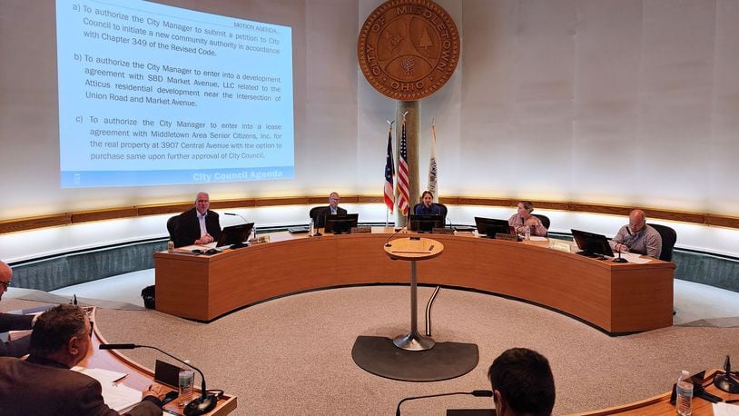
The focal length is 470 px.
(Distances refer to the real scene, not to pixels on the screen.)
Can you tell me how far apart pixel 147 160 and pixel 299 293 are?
9.87 feet

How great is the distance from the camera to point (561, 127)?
7.70 meters

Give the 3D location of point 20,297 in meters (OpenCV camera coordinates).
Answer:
(-3.54, 0.91, 4.78)

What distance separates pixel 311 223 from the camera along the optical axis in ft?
19.3

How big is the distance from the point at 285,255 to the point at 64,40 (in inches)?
154

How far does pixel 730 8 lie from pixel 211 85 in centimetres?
714

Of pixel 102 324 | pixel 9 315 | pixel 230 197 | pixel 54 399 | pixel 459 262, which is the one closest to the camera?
pixel 54 399

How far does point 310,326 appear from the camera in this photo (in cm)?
473

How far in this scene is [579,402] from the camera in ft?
10.5

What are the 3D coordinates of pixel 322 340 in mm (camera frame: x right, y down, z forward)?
(-435, 1229, 4383)

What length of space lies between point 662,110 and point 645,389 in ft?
15.7

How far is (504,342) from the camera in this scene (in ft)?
14.1

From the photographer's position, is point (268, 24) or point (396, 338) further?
point (268, 24)

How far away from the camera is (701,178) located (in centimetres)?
640

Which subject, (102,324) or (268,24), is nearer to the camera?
(102,324)

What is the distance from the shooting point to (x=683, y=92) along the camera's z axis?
6457mm

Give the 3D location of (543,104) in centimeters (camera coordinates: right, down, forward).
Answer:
(288, -171, 781)

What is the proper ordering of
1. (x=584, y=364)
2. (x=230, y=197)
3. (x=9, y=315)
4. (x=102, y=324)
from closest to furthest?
(x=9, y=315)
(x=584, y=364)
(x=102, y=324)
(x=230, y=197)

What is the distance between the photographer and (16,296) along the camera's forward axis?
4918 millimetres

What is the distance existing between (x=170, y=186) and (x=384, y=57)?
3.97 m

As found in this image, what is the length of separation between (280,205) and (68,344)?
6.57m

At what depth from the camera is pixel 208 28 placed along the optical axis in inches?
284

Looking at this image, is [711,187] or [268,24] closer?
[711,187]
